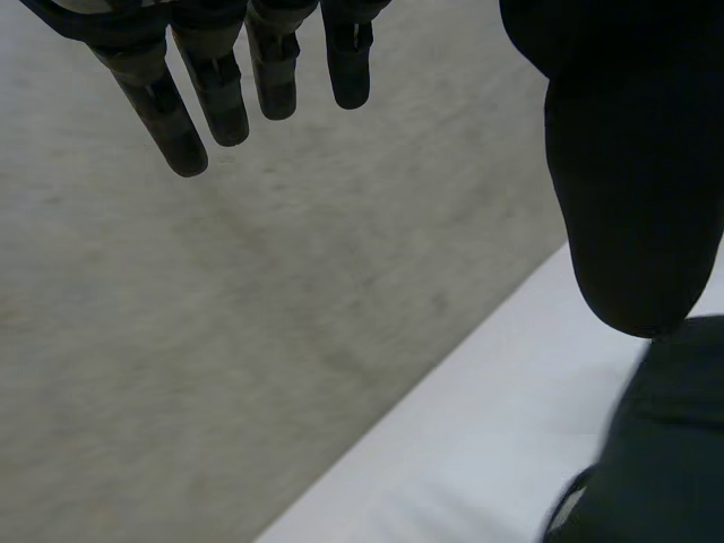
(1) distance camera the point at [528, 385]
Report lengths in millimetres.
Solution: 454 mm.
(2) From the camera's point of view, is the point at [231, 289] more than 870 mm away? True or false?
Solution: False.
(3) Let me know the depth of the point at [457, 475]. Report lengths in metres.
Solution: The depth is 0.401 m.
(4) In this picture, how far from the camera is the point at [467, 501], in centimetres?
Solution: About 36.2 cm from the camera.
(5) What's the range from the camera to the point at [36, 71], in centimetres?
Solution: About 55.3 cm.
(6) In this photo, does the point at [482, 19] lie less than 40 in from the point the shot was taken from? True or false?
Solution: True.
